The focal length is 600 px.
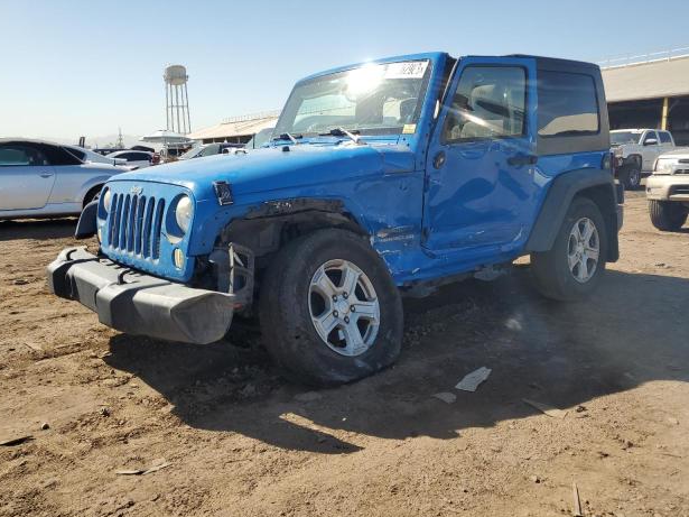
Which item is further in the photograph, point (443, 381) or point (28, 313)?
point (28, 313)

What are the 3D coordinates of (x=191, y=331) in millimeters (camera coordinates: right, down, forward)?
(-762, 362, 2965)

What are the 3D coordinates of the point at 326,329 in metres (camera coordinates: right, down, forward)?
(-0.11, 0.42, 3.52)

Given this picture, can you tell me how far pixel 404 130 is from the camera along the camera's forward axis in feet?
13.3

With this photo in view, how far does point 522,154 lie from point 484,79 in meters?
0.67

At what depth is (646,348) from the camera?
4255mm

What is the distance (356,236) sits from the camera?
371 cm

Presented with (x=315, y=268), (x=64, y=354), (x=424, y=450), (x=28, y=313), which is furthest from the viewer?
(x=28, y=313)

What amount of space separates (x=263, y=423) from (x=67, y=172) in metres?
8.88

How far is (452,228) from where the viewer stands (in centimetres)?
431

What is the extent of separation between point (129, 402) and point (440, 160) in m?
2.51

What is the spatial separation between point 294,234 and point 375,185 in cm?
61

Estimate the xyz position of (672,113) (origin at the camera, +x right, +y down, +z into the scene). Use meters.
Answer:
(17.06, -7.51, 30.82)

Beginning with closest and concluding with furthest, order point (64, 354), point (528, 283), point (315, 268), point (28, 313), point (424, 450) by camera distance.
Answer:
point (424, 450), point (315, 268), point (64, 354), point (28, 313), point (528, 283)

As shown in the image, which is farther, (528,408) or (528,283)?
(528,283)

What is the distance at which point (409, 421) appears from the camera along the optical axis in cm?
314

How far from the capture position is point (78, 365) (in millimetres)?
3985

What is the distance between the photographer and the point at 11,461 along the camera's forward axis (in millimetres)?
2764

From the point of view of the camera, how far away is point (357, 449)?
2.85 metres

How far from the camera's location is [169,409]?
330 centimetres

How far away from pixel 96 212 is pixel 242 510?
296 cm

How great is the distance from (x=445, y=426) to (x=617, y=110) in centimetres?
3417

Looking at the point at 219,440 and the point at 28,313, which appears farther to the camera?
the point at 28,313
